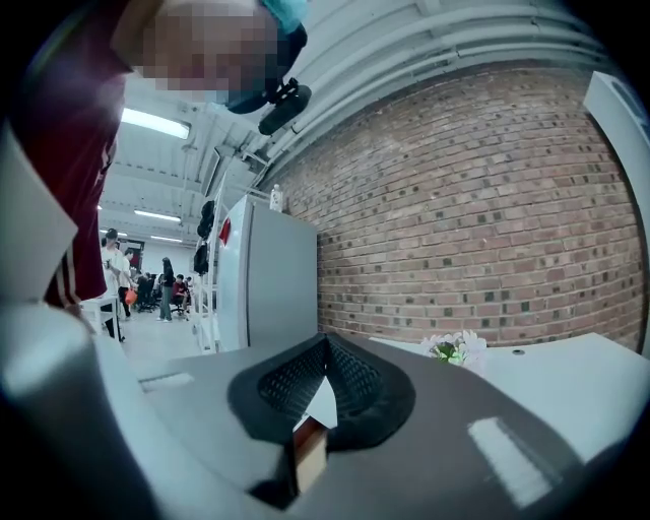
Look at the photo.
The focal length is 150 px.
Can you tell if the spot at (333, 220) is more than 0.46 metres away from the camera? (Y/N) Y
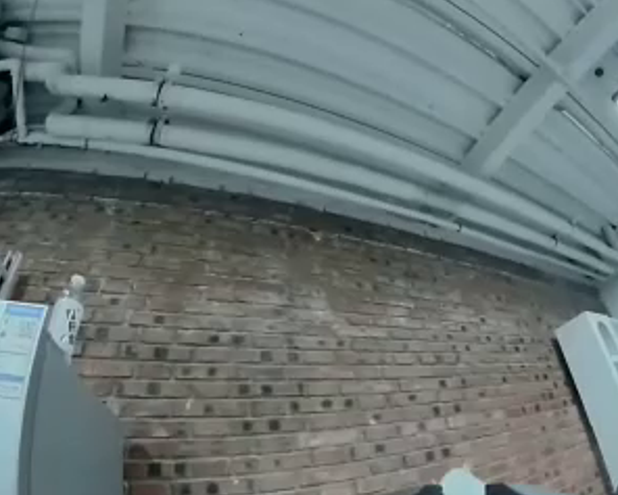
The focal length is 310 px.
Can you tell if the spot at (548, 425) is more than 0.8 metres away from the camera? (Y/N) Y
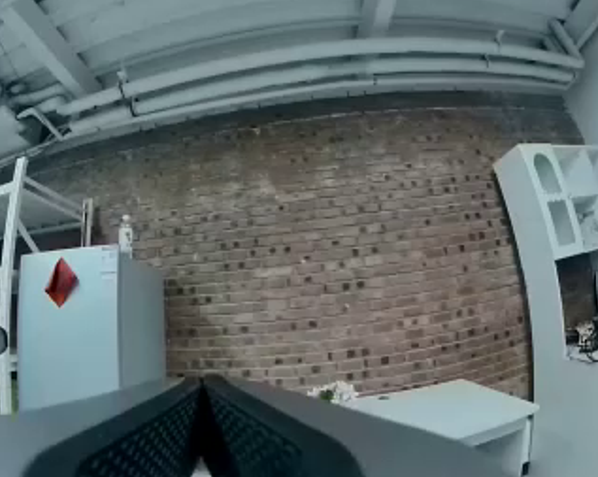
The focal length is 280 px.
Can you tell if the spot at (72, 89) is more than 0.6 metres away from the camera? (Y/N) Y
